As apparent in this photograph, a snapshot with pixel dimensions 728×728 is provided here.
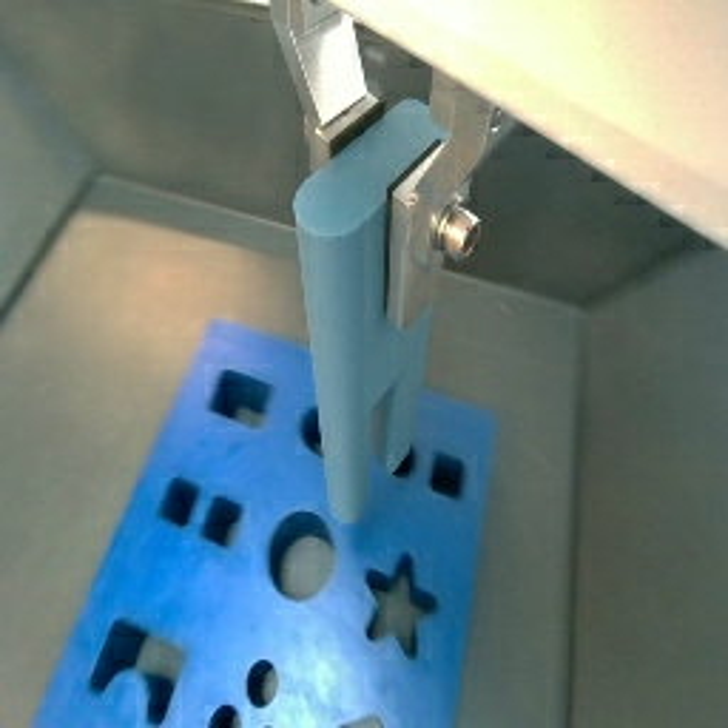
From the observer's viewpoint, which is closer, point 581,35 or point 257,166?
point 581,35

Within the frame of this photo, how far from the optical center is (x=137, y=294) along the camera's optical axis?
1.419 ft

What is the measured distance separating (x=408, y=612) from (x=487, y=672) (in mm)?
60

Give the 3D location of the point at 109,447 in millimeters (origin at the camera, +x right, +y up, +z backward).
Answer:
(-206, -53, -369)

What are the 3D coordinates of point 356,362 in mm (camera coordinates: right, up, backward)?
(0, 0, -154)

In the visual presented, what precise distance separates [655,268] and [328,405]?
1.088ft

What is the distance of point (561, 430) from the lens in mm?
368

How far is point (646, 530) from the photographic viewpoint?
29.1 centimetres

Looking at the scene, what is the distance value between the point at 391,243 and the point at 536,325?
319 millimetres

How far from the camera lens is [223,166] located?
0.438m

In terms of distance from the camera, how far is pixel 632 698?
0.261 m

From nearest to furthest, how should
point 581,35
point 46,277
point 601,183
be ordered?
point 581,35
point 601,183
point 46,277

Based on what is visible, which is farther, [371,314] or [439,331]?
[439,331]

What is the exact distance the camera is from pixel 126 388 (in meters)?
0.391

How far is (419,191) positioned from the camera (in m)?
0.117

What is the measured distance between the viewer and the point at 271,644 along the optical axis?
0.867ft

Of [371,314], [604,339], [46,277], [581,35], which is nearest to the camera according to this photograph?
[581,35]

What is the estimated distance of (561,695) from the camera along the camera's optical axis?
0.293m

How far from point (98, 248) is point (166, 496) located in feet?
0.852

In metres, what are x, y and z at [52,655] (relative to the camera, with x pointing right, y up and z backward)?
(-0.212, -0.154, -0.308)

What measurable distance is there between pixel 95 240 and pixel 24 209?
71mm

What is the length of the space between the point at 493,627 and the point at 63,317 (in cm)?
43.1

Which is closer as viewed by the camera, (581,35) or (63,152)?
(581,35)
